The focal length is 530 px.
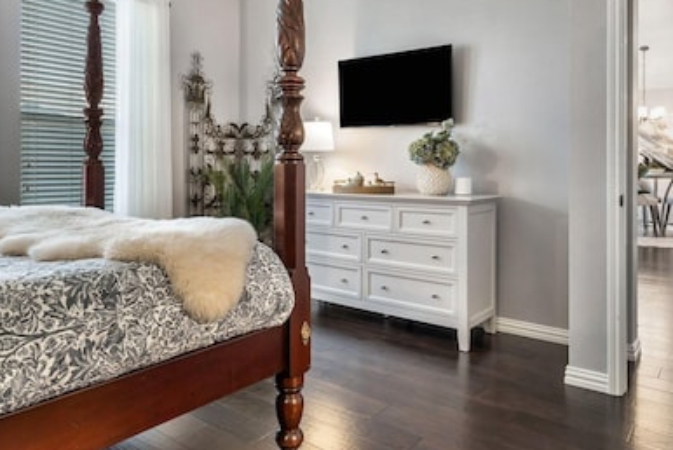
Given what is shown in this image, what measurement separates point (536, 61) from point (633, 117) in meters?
0.65

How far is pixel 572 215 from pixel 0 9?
3616 millimetres

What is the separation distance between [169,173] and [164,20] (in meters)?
1.23

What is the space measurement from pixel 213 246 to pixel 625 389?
2.10 metres

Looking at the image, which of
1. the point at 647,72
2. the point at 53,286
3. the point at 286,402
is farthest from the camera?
the point at 647,72

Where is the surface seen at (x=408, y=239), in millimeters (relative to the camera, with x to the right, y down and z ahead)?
(438, 85, 3348)

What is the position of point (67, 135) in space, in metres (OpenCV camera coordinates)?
(-1.95, -0.65, 3.68)

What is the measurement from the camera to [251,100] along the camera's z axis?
190 inches

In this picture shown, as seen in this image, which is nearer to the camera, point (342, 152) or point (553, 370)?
point (553, 370)

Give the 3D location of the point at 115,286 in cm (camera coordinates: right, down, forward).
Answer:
(-59, 16, 139)

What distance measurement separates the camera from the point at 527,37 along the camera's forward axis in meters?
3.30

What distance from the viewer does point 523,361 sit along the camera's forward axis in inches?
118

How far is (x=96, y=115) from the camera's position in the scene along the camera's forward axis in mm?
2917

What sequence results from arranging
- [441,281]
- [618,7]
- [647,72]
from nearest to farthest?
[618,7] < [441,281] < [647,72]

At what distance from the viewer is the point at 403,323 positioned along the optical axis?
3662 mm

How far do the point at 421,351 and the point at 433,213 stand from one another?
0.80 meters

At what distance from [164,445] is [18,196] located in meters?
2.27

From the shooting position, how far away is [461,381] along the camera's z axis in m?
2.70

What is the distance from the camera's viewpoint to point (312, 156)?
439 centimetres

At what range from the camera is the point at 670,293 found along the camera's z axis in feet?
15.1

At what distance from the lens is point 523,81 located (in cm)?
334

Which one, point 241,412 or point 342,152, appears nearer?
point 241,412

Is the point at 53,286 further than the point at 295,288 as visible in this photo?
No
